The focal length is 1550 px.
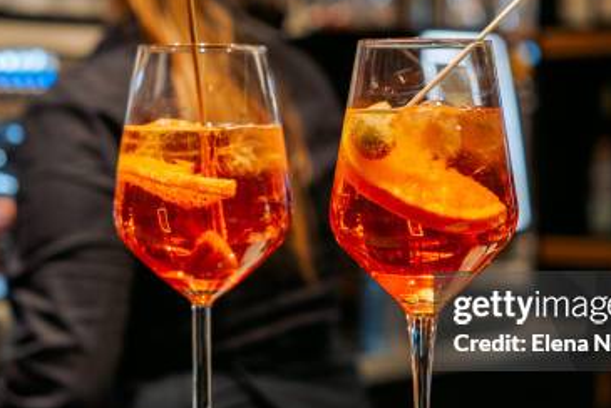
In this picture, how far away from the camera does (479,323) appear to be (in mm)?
1006

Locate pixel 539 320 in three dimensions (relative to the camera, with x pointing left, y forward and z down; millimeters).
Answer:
(-150, 988, 74)

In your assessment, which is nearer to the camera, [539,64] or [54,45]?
[54,45]

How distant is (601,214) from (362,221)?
375 centimetres

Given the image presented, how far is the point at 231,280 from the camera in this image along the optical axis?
1.08m

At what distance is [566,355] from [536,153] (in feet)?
12.7

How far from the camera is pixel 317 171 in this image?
6.52ft

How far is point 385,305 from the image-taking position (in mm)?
3648

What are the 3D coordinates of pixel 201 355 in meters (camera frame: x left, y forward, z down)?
(0.07, 1.06, 0.10)

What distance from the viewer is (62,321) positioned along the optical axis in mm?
1706

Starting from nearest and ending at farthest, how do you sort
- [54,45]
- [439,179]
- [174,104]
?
[439,179] → [174,104] → [54,45]

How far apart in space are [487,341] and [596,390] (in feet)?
11.0

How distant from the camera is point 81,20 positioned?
392 cm

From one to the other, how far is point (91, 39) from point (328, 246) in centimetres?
188

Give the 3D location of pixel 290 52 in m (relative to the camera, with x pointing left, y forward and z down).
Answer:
(0.02, 2.04, -0.20)

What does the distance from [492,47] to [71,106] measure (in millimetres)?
865

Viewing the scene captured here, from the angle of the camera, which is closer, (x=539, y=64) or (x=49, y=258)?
(x=49, y=258)

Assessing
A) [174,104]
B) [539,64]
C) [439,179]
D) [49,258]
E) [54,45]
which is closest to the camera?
[439,179]

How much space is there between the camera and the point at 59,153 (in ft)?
5.72

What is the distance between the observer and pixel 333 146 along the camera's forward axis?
6.71 feet

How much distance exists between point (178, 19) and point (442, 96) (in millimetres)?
930

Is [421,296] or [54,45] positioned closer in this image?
[421,296]

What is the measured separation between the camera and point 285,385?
6.16 ft
